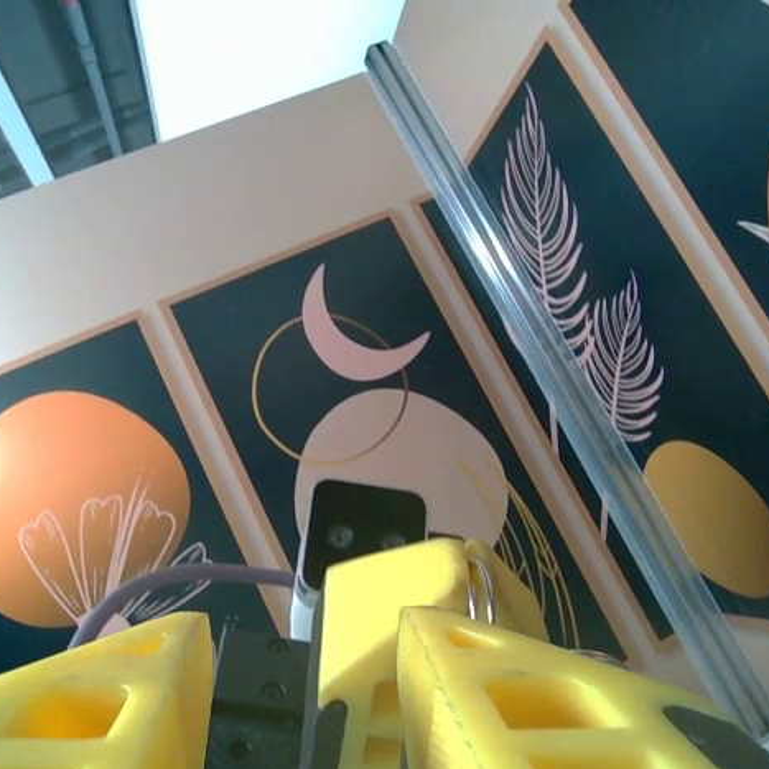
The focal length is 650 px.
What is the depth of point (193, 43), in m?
1.713
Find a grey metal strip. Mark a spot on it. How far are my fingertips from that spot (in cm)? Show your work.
Where the fingertips would meet: at (305, 642), depth ≈ 9.3 cm
Grey metal strip: at (680, 591), depth ≈ 74.5 cm
Forward = object depth − fingertip depth = 74.5 − 9.3 = 65.2 cm
Right of the fingertips ≈ 44.9 cm
Down from the fingertips ≈ 18.5 cm
Distance = √(forward² + right² + down²) = √(65.2² + 44.9² + 18.5²) = 81.3 cm
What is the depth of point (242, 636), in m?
0.194
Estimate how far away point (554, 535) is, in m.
0.773
